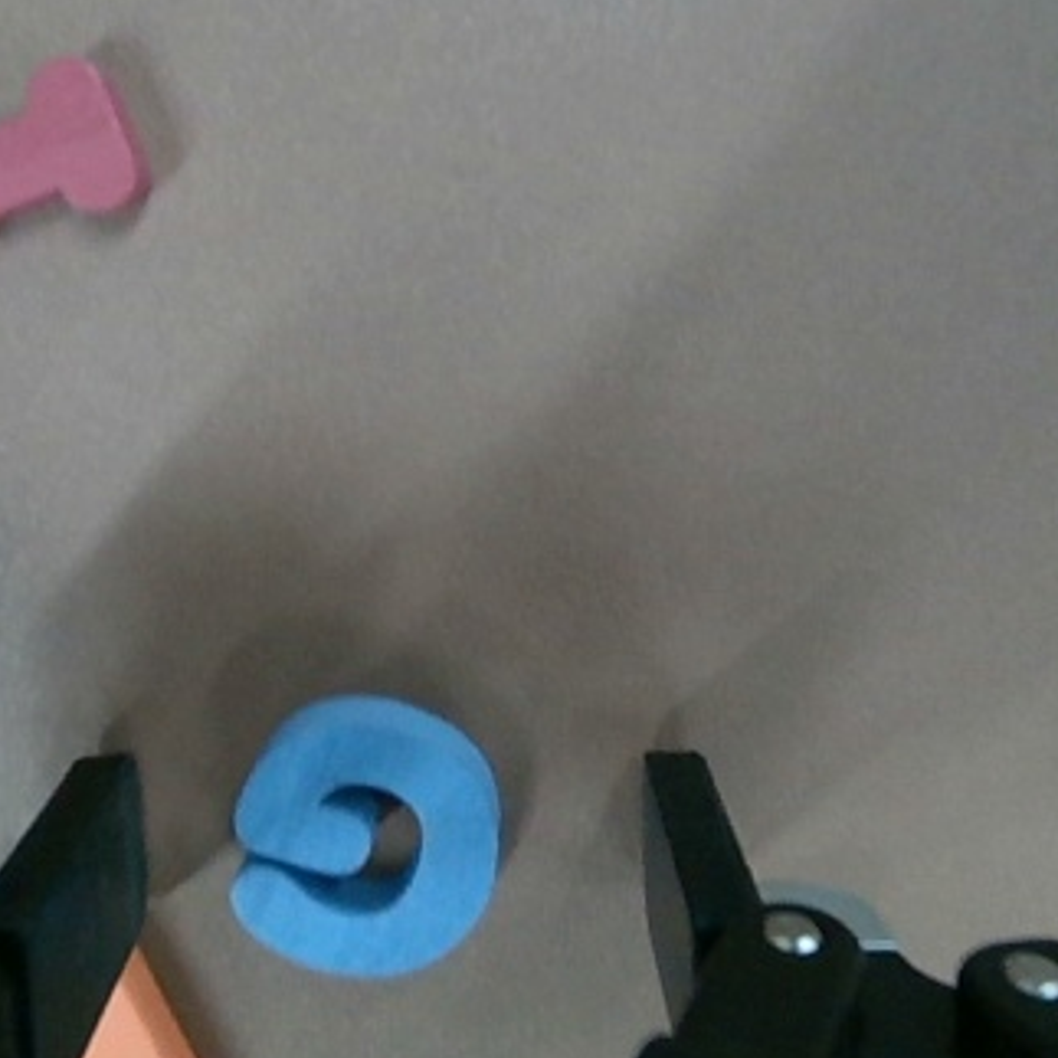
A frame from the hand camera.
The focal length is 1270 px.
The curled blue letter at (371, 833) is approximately 1.2 in in width.
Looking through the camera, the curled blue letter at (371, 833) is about 5.8 in away.
